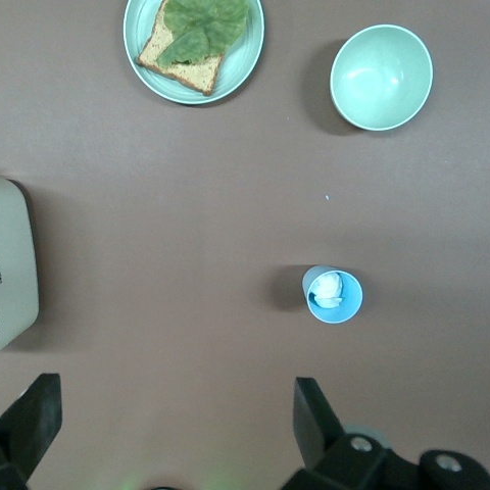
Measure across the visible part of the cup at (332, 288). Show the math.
True size ≈ 8.2 cm
Opposite edges: (332, 266), (332, 323)
Apparent size = 323 − 266 = 57 px
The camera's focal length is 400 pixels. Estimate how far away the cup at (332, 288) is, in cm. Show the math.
Depth = focal length × true size / apparent size = 400 × 8.2 / 57 = 57.5 cm
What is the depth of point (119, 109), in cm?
60.0
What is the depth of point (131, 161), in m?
0.614
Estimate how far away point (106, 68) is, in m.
0.591
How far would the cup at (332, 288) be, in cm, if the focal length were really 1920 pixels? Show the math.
Depth = focal length × true size / apparent size = 1920 × 8.2 / 57 = 276.2 cm
